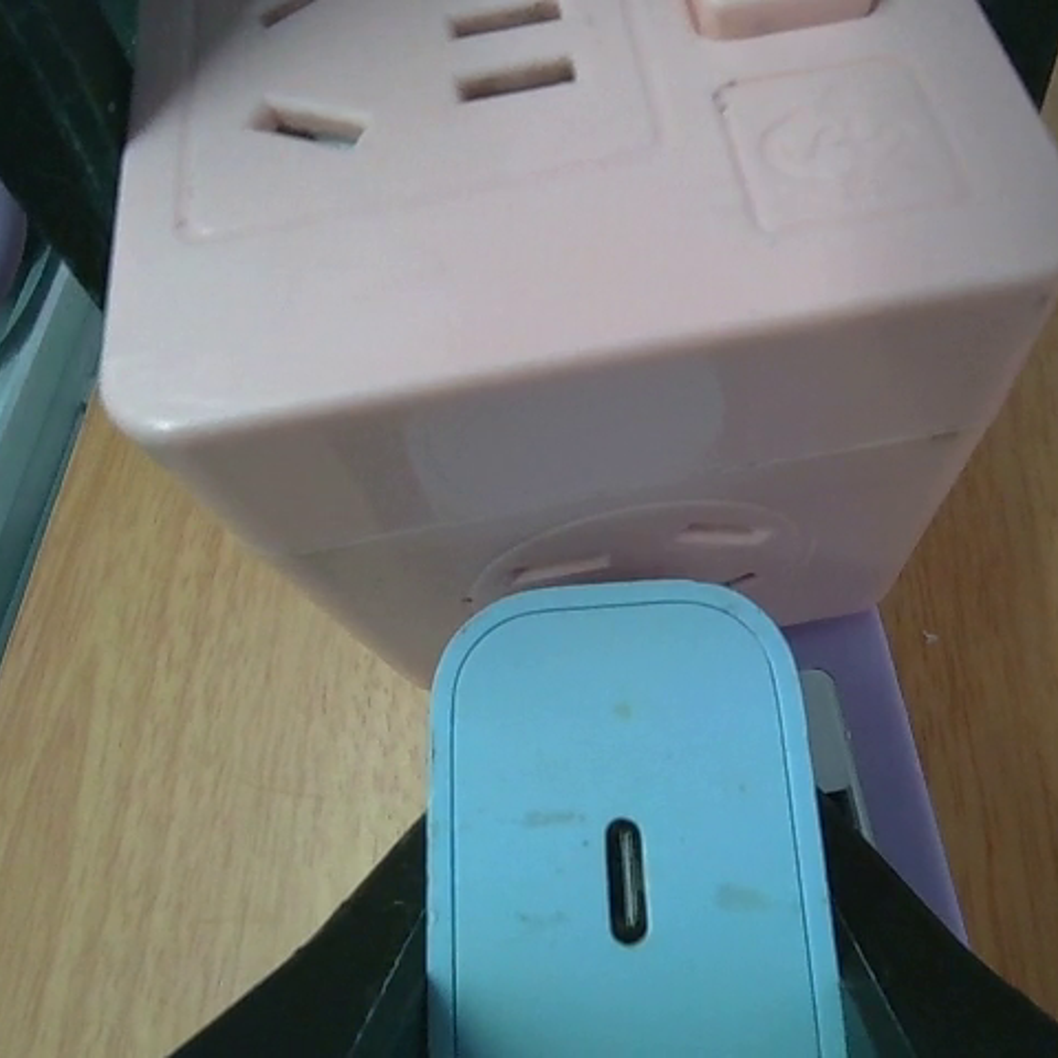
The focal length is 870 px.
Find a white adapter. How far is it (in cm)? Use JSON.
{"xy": [508, 296], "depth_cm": 5.1}
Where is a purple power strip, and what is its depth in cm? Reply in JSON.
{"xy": [845, 649], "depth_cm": 10.5}
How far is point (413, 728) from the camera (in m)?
0.149
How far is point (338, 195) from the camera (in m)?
0.054
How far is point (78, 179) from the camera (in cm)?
5.8
